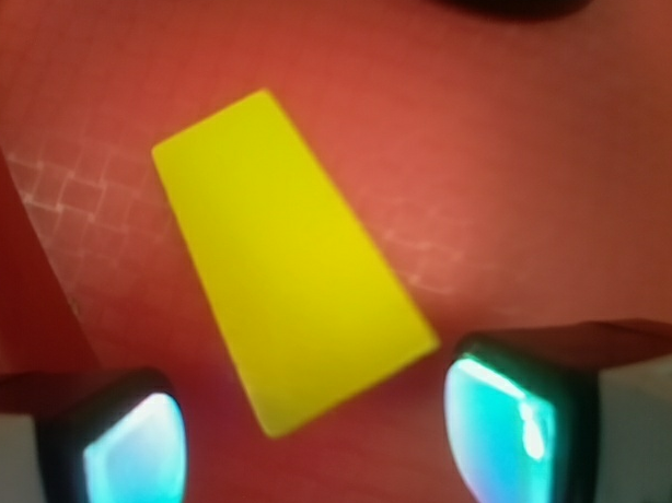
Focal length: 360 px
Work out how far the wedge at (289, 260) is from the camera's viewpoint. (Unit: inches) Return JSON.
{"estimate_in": 3.5}

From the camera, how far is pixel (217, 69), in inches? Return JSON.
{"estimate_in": 3.9}

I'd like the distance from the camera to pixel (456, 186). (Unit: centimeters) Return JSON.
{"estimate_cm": 10.3}

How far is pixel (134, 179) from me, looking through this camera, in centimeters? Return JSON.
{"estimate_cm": 9.5}

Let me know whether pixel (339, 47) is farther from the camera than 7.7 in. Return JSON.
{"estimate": false}

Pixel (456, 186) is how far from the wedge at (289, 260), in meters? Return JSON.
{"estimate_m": 0.052}

